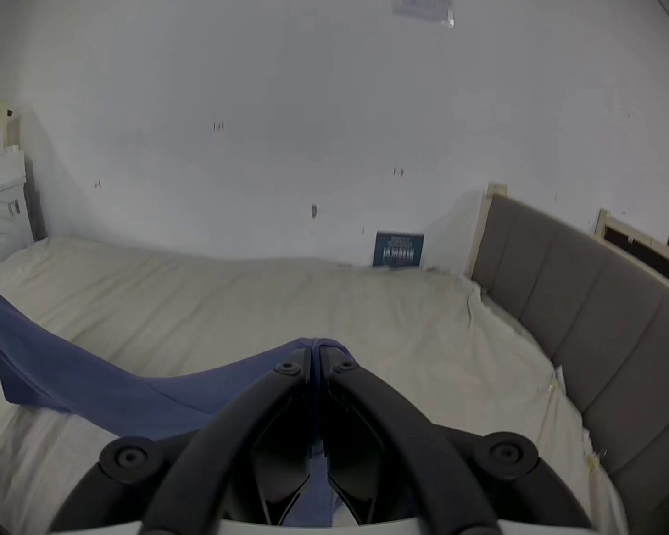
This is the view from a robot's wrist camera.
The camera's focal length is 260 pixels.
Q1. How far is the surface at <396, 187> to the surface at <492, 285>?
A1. Roughly 43.9cm.

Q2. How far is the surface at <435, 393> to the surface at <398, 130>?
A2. Roughly 73.5cm.

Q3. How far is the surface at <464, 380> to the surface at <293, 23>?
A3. Roughly 105.9cm.

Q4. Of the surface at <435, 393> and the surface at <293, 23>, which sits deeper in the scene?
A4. It's the surface at <293, 23>.

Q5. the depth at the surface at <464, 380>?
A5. I'd estimate 43.9cm.

